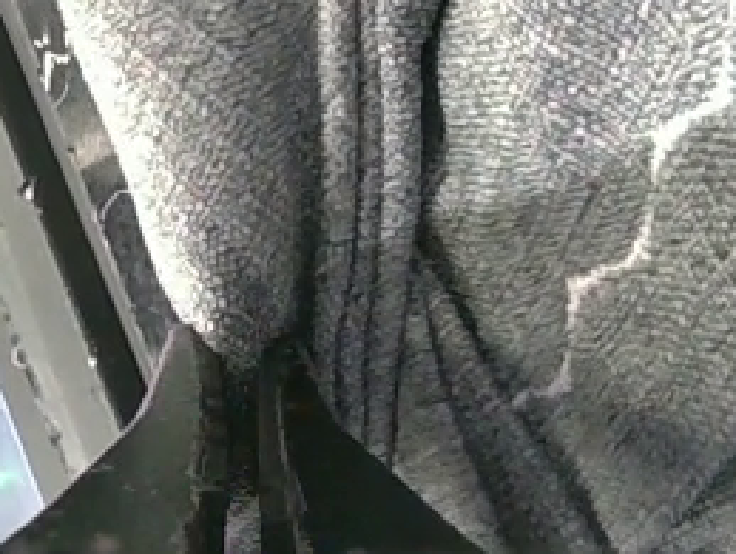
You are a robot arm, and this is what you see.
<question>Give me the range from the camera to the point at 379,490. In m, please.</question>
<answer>0.092 m or so.</answer>
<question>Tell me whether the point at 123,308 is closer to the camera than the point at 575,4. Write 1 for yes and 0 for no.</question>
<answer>0</answer>
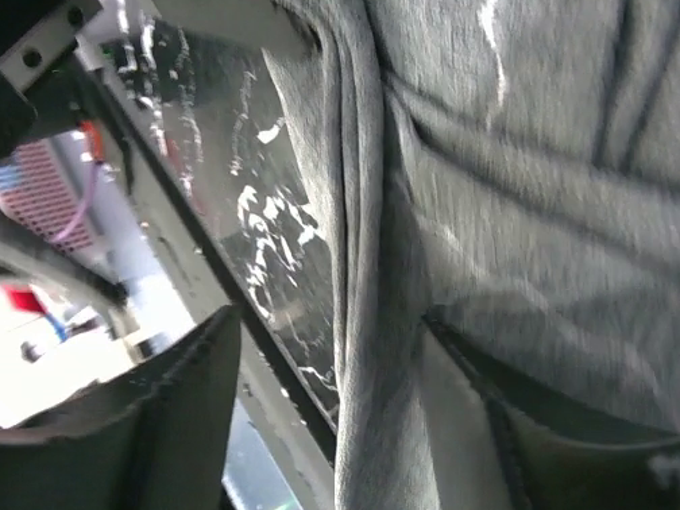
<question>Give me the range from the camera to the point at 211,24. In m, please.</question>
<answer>0.149 m or so.</answer>
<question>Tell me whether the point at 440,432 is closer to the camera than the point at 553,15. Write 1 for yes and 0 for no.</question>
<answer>0</answer>
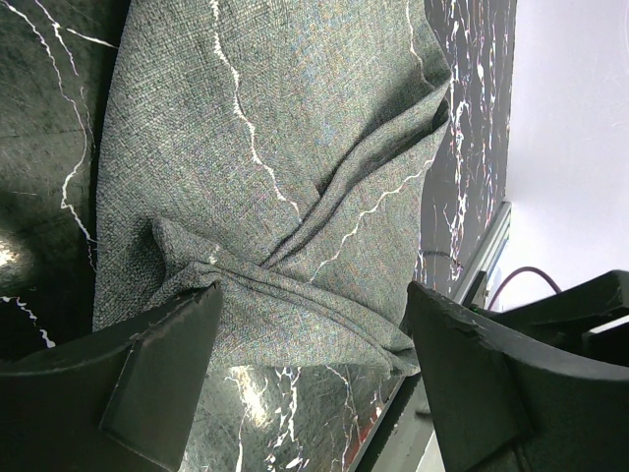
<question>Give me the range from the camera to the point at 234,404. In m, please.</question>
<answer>0.183 m or so.</answer>
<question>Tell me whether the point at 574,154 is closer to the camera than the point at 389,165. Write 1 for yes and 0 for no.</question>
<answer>0</answer>
